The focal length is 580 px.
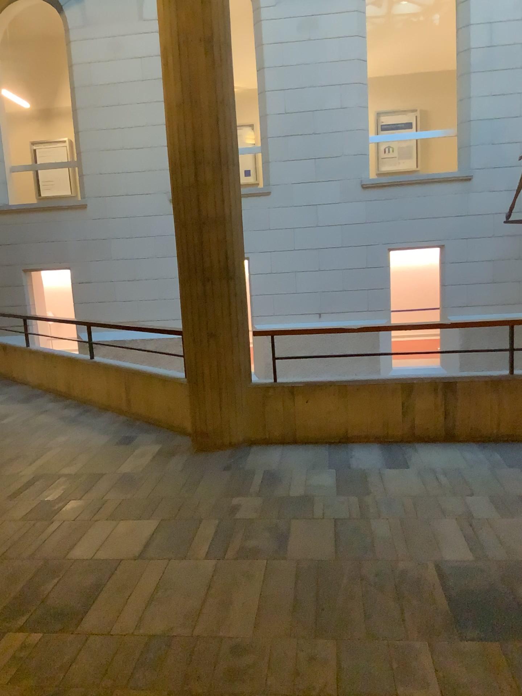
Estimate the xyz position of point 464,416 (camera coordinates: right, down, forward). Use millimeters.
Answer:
(1607, 593, 4527)

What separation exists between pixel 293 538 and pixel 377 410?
1761 mm

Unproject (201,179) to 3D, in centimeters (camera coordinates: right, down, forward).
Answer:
(-44, -121, 435)

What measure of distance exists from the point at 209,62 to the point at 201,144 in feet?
1.95

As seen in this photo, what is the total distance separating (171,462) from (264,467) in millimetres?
742

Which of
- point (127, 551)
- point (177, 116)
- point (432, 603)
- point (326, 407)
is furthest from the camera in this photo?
point (326, 407)

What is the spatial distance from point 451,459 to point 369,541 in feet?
4.49

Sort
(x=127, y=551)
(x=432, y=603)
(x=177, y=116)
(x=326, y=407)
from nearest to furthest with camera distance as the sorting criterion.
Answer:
1. (x=432, y=603)
2. (x=127, y=551)
3. (x=177, y=116)
4. (x=326, y=407)

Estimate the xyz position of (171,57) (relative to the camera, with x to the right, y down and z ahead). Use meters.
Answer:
(-0.65, -2.06, 4.21)

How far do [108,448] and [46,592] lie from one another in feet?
6.83

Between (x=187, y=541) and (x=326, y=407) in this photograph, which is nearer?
(x=187, y=541)

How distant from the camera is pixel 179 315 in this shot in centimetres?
457

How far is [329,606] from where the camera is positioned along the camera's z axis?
8.19ft

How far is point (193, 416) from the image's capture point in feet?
15.5

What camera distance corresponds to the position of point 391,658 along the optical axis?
7.11 feet

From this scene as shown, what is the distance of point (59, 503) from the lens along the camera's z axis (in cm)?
374

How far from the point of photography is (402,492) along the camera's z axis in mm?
3621

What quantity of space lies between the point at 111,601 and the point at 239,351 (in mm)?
2316

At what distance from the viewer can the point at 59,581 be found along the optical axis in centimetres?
281

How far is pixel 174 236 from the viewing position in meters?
4.44

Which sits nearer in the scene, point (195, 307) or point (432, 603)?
point (432, 603)

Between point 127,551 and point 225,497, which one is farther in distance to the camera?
point 225,497

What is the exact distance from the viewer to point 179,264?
14.5ft
